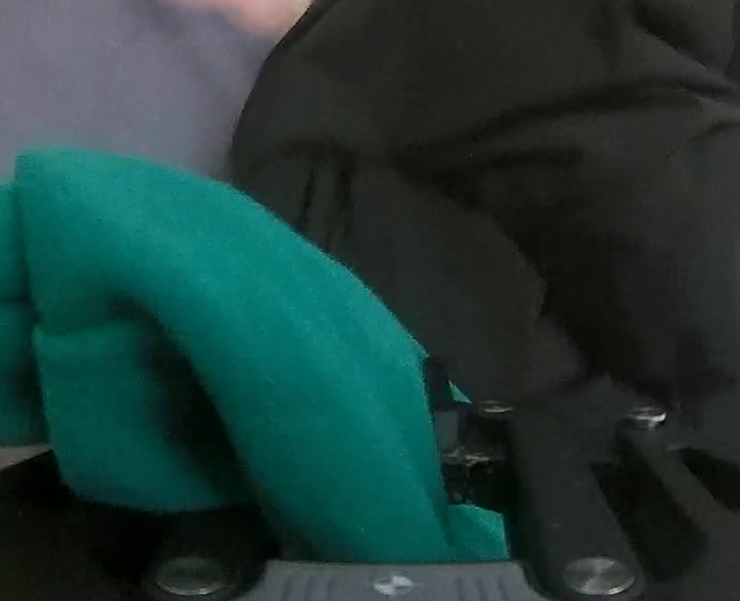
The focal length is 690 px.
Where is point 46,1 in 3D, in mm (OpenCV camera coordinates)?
(-130, -115, 234)

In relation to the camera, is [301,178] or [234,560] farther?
[301,178]

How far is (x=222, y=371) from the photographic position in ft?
0.23

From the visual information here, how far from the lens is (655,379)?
238 mm

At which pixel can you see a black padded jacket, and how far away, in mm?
(582, 114), 213 mm

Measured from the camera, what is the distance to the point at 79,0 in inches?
9.73

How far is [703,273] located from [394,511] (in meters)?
0.19

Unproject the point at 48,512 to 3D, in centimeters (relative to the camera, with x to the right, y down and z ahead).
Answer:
(-3.8, 2.6, 7.3)

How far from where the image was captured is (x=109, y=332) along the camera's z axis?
0.241 ft

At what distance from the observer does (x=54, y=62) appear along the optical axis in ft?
0.72

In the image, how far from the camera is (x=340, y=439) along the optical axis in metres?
0.07

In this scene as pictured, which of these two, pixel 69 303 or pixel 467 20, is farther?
pixel 467 20

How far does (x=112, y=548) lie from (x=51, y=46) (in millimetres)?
214

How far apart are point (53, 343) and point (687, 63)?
0.22 metres

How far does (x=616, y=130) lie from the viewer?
0.699 ft

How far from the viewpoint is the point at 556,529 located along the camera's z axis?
7.1cm

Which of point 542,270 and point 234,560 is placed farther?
point 542,270

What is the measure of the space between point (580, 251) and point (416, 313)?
2.43 inches
